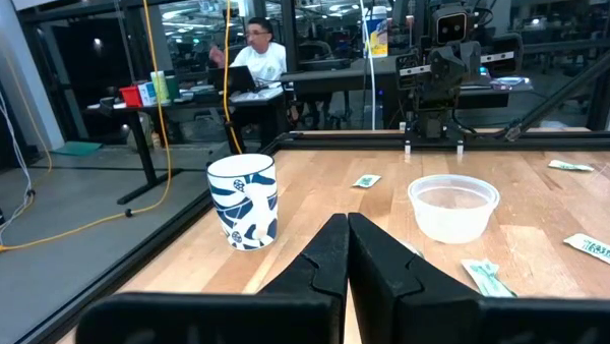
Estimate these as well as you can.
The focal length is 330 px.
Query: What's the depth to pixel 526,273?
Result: Around 0.33m
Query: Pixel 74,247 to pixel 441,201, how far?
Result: Around 2.36m
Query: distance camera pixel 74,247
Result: Around 2.08m
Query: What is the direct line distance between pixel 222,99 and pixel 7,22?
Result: Around 3.11m
